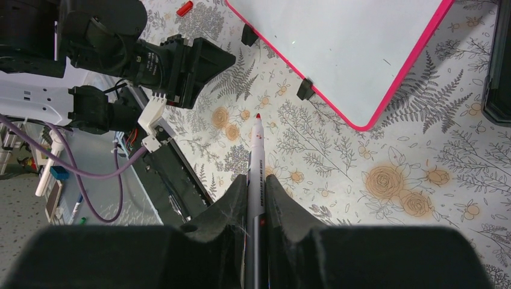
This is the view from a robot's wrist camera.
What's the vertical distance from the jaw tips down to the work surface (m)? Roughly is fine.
~0.23 meters

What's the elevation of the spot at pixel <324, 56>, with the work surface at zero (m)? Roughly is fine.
~0.07 meters

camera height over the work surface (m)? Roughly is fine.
~0.35 meters

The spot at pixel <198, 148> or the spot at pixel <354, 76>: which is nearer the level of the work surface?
the spot at pixel <198, 148>

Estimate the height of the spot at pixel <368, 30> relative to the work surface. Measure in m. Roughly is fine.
~0.11 meters

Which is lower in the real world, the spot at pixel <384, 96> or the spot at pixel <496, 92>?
the spot at pixel <496, 92>

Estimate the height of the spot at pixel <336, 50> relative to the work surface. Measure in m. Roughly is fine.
~0.08 meters

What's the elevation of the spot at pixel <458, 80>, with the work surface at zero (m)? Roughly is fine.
~0.00 meters

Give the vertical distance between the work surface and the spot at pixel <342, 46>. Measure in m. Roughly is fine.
~0.09 meters

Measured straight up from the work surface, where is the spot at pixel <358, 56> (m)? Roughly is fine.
~0.09 meters

